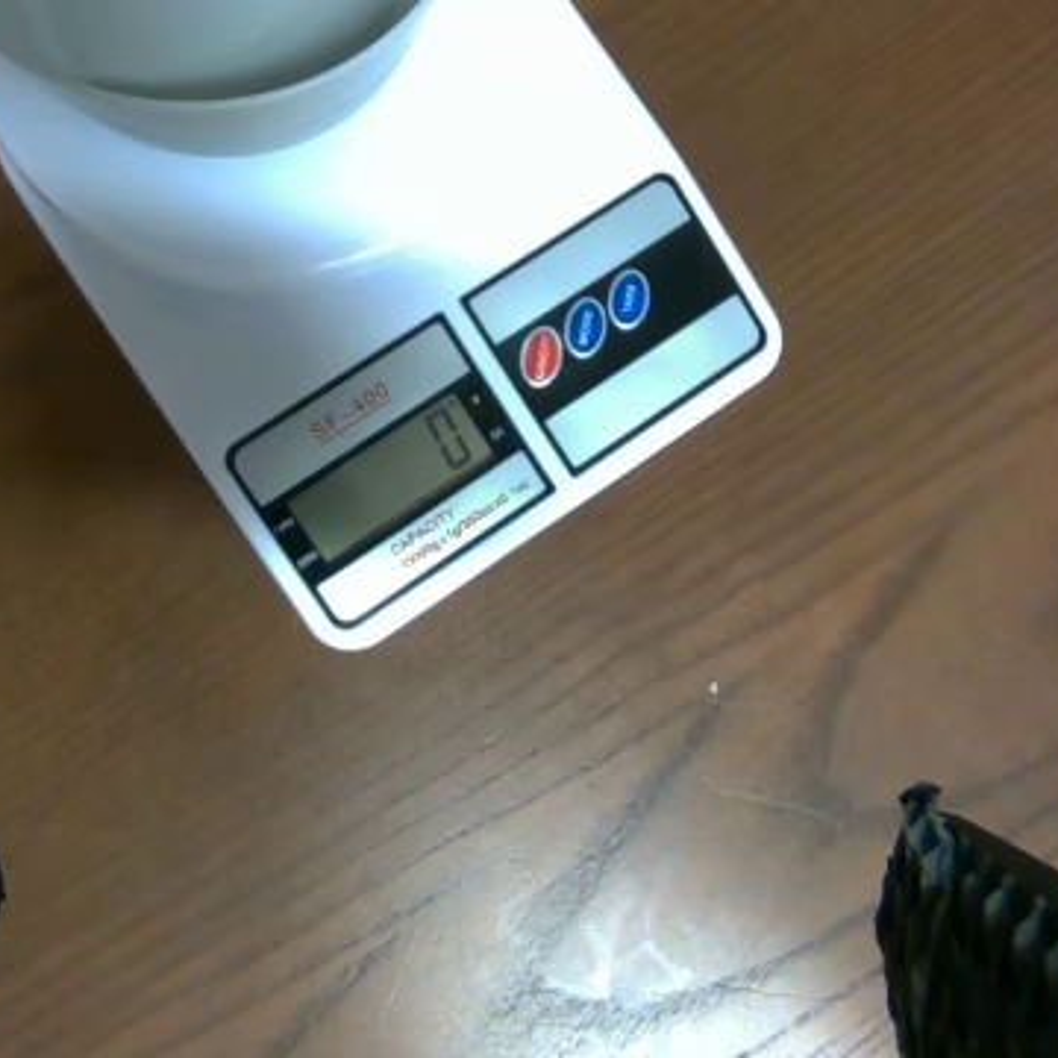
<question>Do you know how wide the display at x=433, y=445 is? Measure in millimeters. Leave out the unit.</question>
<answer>20</answer>
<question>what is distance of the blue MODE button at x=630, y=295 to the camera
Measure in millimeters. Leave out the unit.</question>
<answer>255</answer>
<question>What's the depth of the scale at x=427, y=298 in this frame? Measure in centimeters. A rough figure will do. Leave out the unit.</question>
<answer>25</answer>
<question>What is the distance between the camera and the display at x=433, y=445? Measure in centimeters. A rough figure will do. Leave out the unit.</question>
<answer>25</answer>
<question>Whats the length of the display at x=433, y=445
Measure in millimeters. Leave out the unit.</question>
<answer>52</answer>
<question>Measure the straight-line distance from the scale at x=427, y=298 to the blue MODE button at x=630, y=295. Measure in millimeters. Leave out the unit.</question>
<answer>55</answer>
